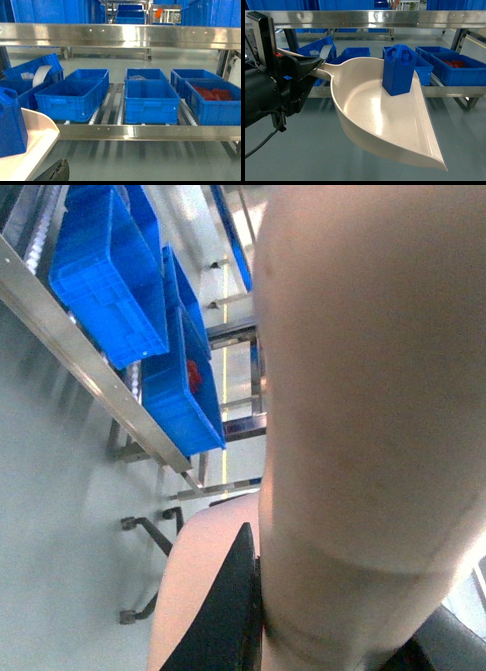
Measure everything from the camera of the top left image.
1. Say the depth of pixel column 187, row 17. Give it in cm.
Its depth is about 149.3 centimetres.
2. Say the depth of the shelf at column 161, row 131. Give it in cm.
Its depth is about 105.9 centimetres.
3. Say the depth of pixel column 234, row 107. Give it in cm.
Its depth is about 107.9 centimetres.
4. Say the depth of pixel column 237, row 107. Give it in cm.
Its depth is about 107.6 centimetres.
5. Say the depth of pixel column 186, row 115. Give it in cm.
Its depth is about 126.0 centimetres.
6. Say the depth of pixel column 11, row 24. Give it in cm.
Its depth is about 92.3 centimetres.
